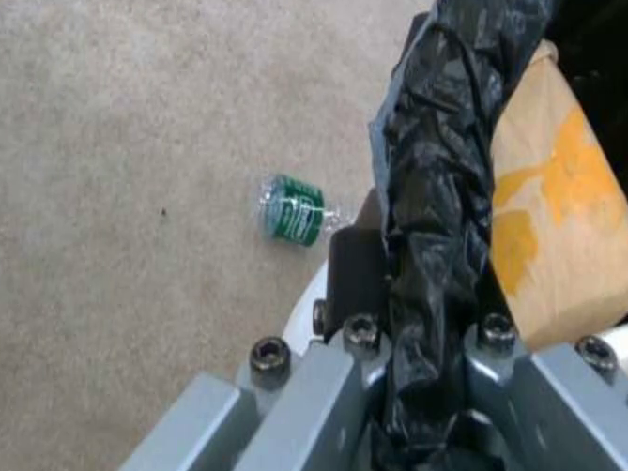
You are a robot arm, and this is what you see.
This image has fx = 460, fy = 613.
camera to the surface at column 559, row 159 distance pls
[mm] 148
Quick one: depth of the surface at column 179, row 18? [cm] 68.2
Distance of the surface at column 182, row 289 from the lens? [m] 0.518
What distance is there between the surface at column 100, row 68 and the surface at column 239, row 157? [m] 0.188
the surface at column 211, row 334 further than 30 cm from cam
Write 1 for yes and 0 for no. 1
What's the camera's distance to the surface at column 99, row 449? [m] 0.430
